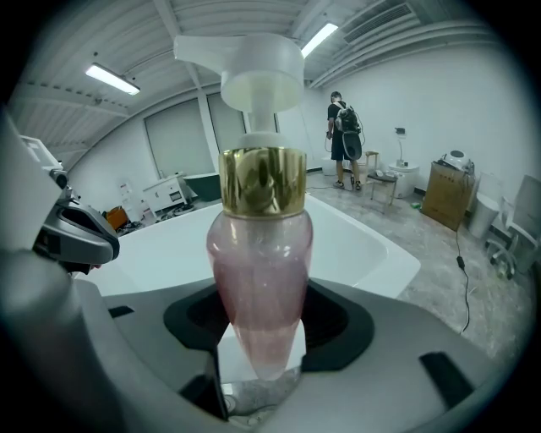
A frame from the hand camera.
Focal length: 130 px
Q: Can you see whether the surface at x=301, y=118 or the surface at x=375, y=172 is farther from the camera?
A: surface at x=301, y=118
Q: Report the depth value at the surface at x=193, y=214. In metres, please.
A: 0.7
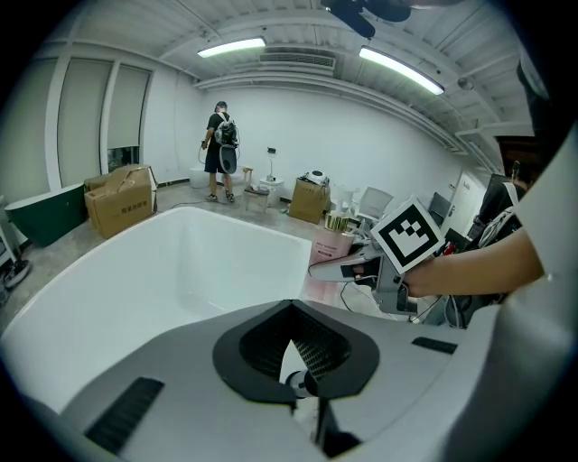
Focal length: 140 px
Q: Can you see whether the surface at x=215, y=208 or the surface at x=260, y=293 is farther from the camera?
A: surface at x=215, y=208
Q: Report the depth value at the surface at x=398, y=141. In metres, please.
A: 2.0
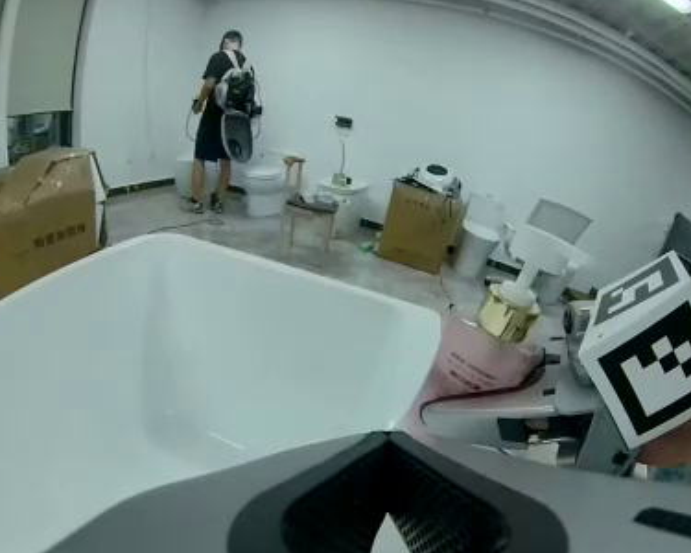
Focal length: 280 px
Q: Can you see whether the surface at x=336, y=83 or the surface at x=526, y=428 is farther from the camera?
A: surface at x=336, y=83
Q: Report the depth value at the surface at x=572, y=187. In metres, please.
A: 2.2
